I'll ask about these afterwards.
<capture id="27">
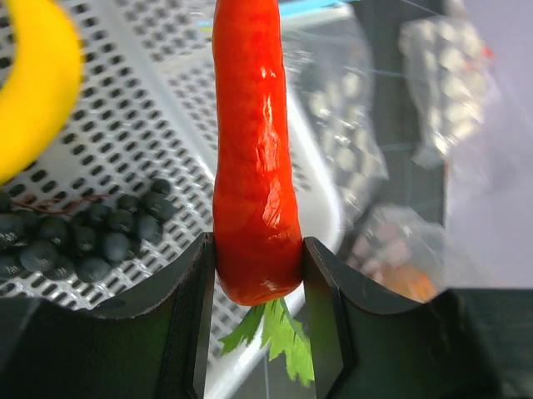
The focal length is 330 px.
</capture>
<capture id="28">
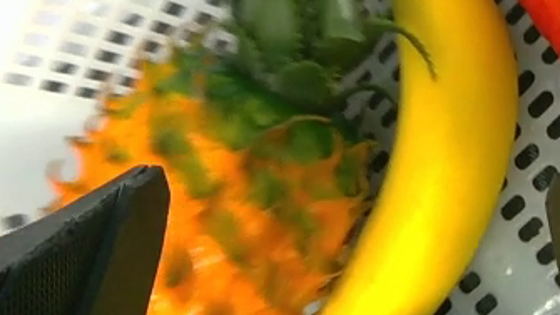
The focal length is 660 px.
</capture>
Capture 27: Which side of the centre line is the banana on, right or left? left
